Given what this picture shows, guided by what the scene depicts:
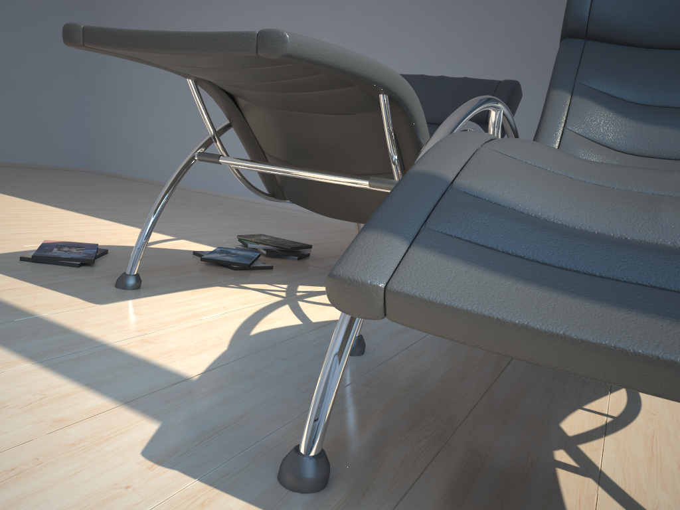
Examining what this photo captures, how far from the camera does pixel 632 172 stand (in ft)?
2.91

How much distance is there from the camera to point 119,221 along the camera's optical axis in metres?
3.14

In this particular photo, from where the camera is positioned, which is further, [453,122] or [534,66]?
[534,66]

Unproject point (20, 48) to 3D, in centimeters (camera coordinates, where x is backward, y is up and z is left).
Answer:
(-557, 196, 302)

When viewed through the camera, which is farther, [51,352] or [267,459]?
[51,352]

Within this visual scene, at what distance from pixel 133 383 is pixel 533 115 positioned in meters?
3.91

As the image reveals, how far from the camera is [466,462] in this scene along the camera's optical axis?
0.98 metres

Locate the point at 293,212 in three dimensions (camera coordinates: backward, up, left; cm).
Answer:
(-502, 36, 39)

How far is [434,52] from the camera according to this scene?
462 centimetres

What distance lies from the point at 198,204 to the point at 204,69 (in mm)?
3300

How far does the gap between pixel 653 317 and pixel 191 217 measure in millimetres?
3432

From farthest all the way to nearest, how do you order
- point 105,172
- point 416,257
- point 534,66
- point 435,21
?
1. point 105,172
2. point 435,21
3. point 534,66
4. point 416,257

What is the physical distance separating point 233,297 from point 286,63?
2.78 feet

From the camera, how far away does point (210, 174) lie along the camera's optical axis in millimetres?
5684

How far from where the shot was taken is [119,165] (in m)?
6.21

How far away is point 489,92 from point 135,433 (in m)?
2.28

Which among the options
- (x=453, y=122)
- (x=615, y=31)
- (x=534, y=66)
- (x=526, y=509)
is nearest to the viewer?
(x=526, y=509)

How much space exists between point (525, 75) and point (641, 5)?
8.32ft

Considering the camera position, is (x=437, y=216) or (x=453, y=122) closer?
(x=437, y=216)

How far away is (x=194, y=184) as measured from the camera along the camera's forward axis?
5.78 metres

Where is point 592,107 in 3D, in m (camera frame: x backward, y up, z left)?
(-1.76, 0.44, -0.75)

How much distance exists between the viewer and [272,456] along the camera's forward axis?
91 centimetres

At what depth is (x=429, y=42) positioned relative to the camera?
464 cm
